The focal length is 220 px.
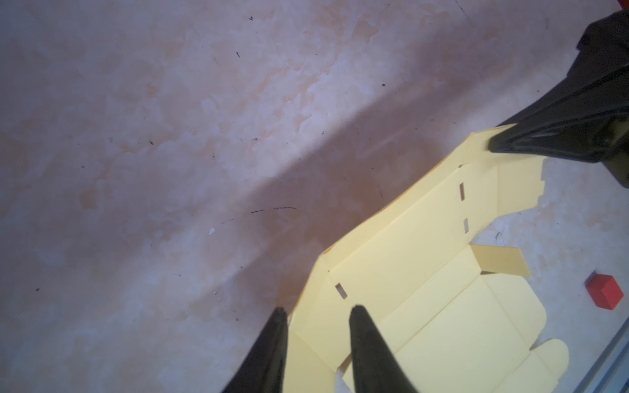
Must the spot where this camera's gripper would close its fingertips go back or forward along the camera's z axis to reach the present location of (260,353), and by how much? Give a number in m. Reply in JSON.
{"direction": "back", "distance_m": 0.026}

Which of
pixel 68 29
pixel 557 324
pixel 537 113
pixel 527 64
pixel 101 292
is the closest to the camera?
pixel 537 113

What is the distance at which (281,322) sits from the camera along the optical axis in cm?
8.3

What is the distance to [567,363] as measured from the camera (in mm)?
281

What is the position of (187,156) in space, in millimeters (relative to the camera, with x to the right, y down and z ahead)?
(-135, -36, 226)

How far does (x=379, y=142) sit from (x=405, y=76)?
0.097m

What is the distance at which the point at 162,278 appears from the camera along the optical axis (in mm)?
207

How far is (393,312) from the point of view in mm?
237

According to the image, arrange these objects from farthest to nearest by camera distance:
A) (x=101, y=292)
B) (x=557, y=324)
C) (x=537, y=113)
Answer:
(x=557, y=324), (x=101, y=292), (x=537, y=113)

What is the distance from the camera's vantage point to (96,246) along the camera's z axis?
200mm

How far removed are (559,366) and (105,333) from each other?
503 millimetres

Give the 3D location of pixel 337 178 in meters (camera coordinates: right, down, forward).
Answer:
(0.021, -0.017, 0.255)

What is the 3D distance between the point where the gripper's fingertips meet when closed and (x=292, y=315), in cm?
7.9

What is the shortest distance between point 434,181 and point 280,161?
15.3 centimetres

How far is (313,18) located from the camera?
0.278m

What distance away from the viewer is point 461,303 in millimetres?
257

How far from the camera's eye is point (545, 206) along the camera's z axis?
0.309m

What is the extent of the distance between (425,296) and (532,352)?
0.541 ft

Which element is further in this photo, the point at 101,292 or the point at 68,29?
the point at 68,29

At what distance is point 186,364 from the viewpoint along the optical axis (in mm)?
201

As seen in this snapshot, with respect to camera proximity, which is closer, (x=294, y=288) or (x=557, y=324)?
(x=294, y=288)

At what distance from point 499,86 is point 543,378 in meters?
0.362

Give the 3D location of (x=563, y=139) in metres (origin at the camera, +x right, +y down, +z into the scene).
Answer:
(0.190, -0.040, 0.172)

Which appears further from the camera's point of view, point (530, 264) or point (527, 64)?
point (527, 64)

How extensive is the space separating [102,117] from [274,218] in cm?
19.0

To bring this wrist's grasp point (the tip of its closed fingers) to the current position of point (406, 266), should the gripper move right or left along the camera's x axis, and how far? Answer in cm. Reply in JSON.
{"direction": "right", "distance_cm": 8.5}

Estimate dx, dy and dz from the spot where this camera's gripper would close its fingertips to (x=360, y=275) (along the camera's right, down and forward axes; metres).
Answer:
(0.036, 0.014, 0.096)
